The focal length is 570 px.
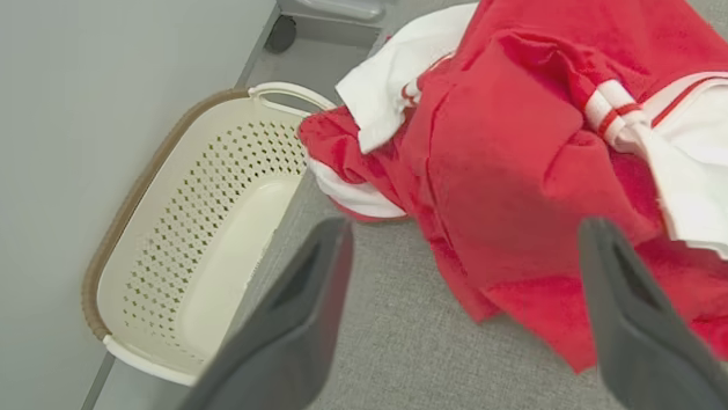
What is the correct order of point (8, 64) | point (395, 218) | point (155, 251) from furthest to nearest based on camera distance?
point (155, 251)
point (8, 64)
point (395, 218)

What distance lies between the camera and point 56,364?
0.577 meters

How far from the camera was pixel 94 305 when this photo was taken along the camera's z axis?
0.577 metres

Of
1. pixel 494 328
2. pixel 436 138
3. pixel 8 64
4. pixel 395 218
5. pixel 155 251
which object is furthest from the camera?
pixel 155 251

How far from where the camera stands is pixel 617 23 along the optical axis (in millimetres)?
235

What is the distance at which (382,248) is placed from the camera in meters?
0.317

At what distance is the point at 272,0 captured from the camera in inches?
32.79

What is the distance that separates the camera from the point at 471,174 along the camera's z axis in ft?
0.601

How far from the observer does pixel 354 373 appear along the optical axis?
29.1 cm

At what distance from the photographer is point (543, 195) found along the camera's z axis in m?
0.167

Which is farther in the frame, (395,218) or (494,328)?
(395,218)

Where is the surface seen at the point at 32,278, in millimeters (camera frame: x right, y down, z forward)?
(-289, 65, 539)

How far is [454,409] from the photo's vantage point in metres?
0.267

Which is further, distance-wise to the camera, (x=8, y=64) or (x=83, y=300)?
(x=83, y=300)

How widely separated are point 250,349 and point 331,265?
2.0 cm

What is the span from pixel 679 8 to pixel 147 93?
1.737ft

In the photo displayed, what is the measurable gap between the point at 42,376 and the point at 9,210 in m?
0.167

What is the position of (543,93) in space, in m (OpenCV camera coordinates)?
(0.062, -0.039, 0.191)

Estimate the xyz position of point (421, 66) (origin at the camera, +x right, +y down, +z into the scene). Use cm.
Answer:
(3.2, -7.6, 30.8)

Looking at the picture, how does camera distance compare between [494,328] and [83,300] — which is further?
[83,300]

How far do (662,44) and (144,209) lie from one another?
1.761ft

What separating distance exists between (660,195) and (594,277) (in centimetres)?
12.6
